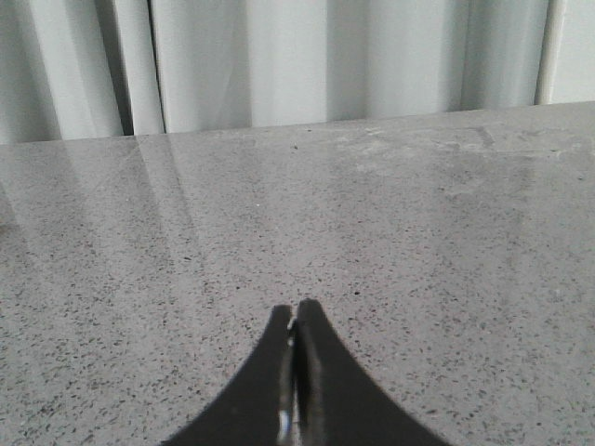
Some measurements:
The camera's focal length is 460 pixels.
I'm trying to figure out if the spot at <165, 53> or the spot at <500, 206> is closer to the camera. Which? spot at <500, 206>
Please report the distance between the lens and the spot at <59, 47>. Measure in centimetres. A rough figure will do. 60
Does the spot at <212, 224> sit beyond the 60 cm mark from the camera? No
What depth would a depth sensor at the camera report for the spot at <336, 65> (centimetres)? A rough figure will do. 63
What's the as-the-crow-flies distance from the spot at <212, 224> to the spot at <336, 65> (centimetres)? A rough figure will do. 35
How far away from the viewer does the spot at <55, 28> sit (centimetres)? A rough figure will do. 59
If you measured straight from the spot at <165, 53> to the spot at <55, 28> with a ruler, what would you get (centimetres)? A rough figure will do. 14
How far is the spot at <59, 47> located from the spot at <500, 206> (centimetres)? A rough figure will do. 56
